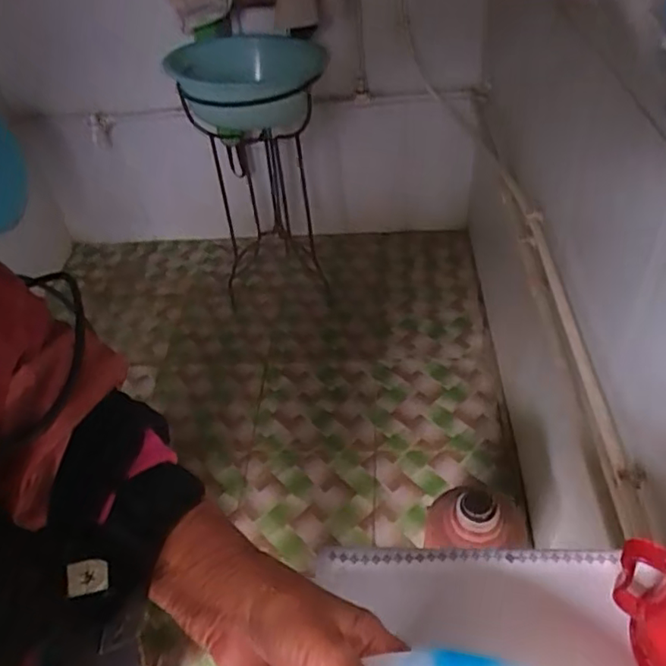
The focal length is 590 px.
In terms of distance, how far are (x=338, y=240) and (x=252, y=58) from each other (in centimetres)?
66.3

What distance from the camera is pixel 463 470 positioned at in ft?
4.32

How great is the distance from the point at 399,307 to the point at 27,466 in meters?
1.51

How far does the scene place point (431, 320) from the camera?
1.69 metres

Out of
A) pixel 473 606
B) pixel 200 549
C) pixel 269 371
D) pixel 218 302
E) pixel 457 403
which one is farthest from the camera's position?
pixel 218 302

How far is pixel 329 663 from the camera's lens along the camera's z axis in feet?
0.88

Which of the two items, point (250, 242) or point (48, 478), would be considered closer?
point (48, 478)

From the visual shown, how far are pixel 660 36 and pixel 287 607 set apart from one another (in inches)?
11.92

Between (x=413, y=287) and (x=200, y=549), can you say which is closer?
(x=200, y=549)

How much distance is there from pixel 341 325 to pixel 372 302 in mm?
124

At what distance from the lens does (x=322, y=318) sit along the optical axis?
5.957ft

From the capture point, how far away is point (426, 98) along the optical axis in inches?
62.63

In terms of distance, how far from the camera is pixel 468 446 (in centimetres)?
135.9

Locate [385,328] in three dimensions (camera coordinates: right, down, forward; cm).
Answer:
(15.0, -1.2, 167.4)

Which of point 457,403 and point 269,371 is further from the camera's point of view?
point 269,371

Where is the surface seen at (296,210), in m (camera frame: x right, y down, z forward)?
(-0.110, -0.366, 1.762)

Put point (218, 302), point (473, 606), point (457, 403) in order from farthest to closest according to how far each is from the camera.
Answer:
point (218, 302)
point (457, 403)
point (473, 606)

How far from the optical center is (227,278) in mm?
1855

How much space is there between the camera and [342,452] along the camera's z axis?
1382 millimetres

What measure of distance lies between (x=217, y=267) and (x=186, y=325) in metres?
0.23

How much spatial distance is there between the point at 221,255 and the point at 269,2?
0.81 m

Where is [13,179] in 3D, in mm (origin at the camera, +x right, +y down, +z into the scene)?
(-800, -384, 1475)

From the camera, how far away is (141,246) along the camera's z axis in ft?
6.82
